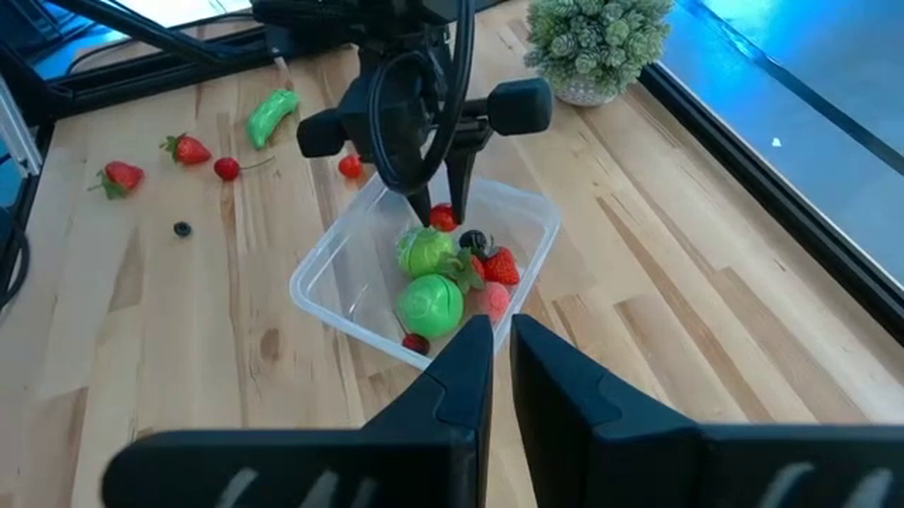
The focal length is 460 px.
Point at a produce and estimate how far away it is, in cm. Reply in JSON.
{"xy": [431, 301], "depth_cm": 37.1}
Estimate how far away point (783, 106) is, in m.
1.901
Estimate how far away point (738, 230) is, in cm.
43.8
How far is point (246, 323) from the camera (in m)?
0.417
